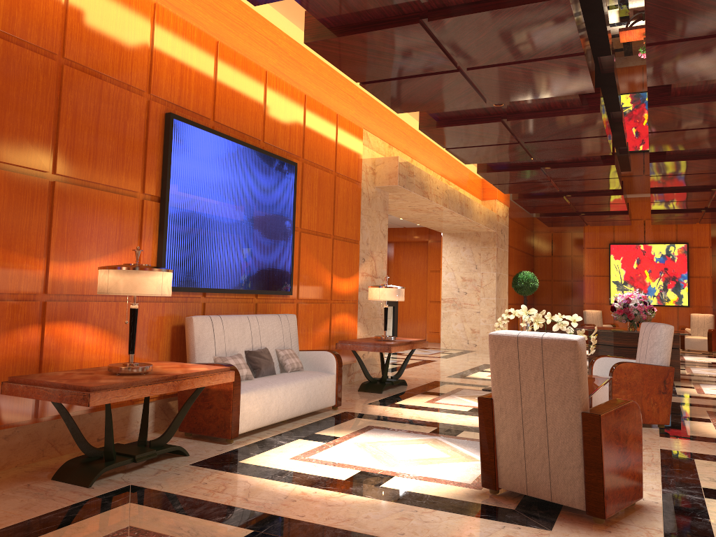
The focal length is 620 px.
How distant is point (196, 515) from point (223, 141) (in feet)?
11.3

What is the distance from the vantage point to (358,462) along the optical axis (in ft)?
13.9

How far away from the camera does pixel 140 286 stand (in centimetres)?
378

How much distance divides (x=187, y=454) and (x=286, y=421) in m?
1.30

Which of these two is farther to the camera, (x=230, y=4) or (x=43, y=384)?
(x=230, y=4)

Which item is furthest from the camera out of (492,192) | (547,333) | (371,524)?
(492,192)

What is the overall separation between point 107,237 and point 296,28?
367 cm

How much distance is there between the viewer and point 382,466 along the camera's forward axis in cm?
416

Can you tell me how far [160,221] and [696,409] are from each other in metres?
6.03

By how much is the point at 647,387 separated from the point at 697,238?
12.9m

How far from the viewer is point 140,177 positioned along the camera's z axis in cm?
484

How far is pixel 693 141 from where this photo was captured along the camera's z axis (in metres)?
8.08

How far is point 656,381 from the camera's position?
5746 millimetres

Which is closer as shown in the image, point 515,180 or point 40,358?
point 40,358

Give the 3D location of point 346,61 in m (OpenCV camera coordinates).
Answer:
(-0.11, -1.67, 5.70)

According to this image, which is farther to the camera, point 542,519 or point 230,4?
point 230,4

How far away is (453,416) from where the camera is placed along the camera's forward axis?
19.8ft

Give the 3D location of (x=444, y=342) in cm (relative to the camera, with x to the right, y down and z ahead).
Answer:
(204, 233, 1465)

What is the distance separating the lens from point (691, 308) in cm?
1664

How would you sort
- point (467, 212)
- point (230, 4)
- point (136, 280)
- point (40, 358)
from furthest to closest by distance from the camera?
point (467, 212)
point (230, 4)
point (40, 358)
point (136, 280)

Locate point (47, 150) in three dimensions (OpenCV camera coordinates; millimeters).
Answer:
(-2042, -611, 4070)

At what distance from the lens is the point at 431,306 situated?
1624 centimetres

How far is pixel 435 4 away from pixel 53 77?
2.79 meters
